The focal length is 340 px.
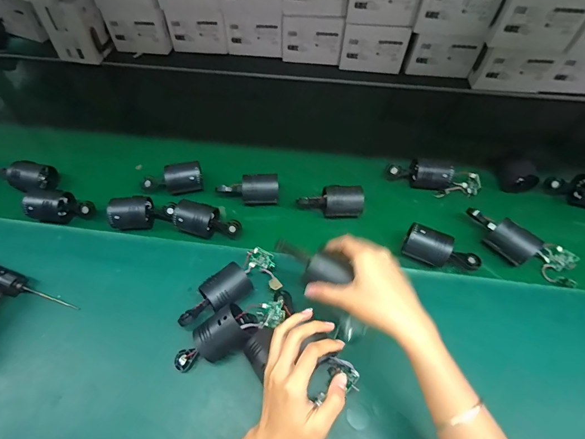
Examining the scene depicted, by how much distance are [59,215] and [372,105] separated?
2.738 feet

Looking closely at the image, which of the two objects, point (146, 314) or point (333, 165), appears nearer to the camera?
point (146, 314)

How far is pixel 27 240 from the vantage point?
0.566 m

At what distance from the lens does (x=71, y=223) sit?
596mm

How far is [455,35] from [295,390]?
0.844 meters

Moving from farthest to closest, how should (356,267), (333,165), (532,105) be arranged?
(532,105), (333,165), (356,267)

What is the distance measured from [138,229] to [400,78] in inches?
29.81

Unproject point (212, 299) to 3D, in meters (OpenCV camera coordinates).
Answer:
(-0.118, 0.115, 0.484)

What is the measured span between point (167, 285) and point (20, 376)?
252 mm

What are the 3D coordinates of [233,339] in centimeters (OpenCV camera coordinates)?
(-8.1, 15.9, 45.0)

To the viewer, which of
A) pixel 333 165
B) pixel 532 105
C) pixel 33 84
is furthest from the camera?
pixel 33 84

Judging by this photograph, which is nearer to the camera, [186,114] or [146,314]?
[146,314]

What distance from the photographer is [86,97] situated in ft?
3.276

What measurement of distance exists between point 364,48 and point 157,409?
87.0 cm

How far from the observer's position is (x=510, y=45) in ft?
2.569

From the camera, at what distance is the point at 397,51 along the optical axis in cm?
85.6

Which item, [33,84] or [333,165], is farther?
[33,84]

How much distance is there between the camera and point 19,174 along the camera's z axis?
23.66 inches

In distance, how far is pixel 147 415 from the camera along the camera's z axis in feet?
1.527

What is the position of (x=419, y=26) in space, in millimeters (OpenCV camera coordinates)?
(282, -435, 799)

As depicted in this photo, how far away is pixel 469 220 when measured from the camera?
65.7 centimetres

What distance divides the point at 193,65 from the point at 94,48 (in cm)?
25.8

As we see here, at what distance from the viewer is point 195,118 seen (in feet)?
3.473
